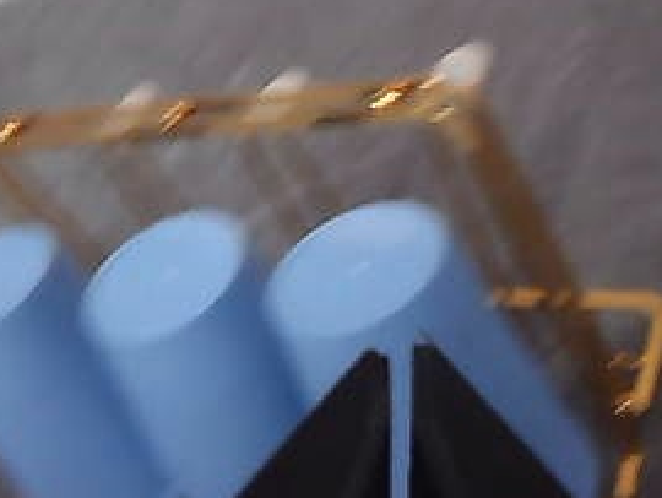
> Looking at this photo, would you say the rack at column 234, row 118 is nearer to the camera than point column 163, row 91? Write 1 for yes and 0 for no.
1
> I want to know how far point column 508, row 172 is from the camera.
Approximately 330 millimetres.
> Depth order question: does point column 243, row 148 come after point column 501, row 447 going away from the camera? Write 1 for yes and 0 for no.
1
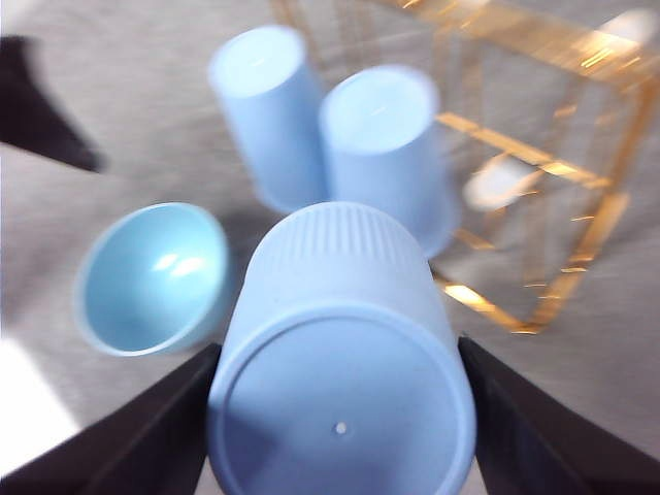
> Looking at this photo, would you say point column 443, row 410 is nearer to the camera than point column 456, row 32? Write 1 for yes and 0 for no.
1
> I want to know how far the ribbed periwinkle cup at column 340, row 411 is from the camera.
Approximately 93 millimetres.
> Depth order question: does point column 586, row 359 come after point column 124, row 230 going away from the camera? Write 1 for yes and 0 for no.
0
